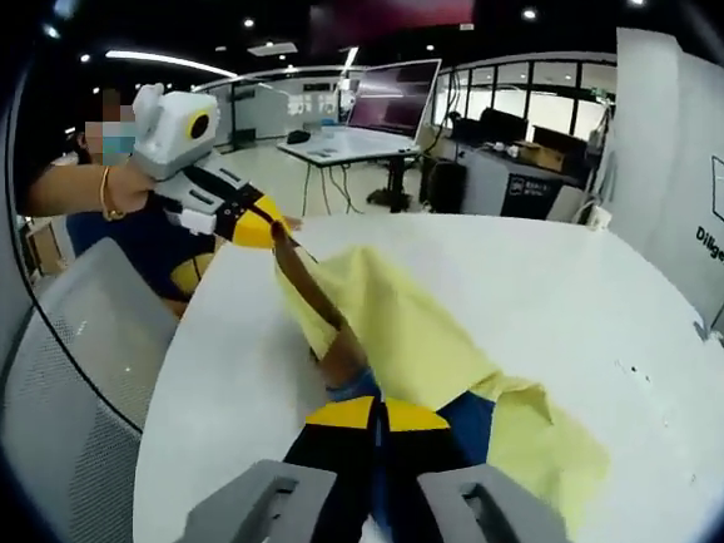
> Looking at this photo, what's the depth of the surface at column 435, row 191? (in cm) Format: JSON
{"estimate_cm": 241}
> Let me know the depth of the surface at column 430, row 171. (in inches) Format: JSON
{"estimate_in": 97}
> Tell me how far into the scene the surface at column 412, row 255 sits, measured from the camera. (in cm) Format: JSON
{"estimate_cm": 42}
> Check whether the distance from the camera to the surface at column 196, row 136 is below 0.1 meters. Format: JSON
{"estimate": false}
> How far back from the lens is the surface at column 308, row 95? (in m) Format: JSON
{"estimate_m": 4.79}
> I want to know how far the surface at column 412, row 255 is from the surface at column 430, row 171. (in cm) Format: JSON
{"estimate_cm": 236}
